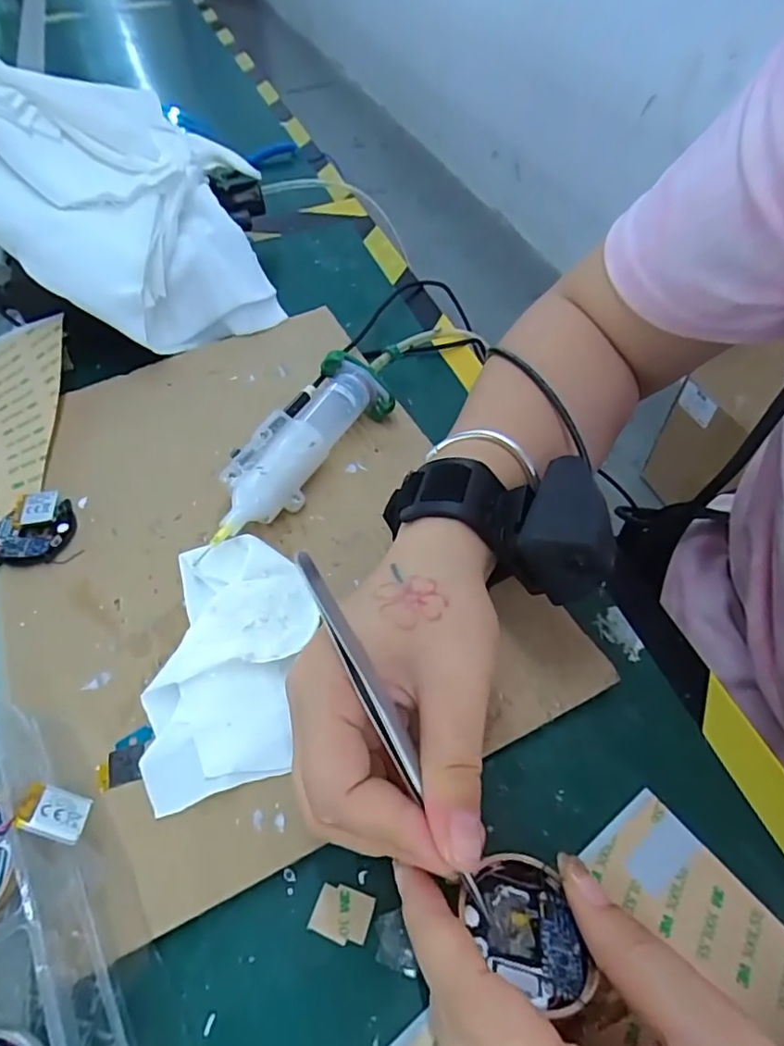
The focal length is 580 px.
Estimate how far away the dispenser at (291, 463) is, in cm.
32.8
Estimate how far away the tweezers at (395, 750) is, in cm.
18.9
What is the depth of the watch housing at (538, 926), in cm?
18.2
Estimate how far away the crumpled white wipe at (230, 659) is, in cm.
26.5
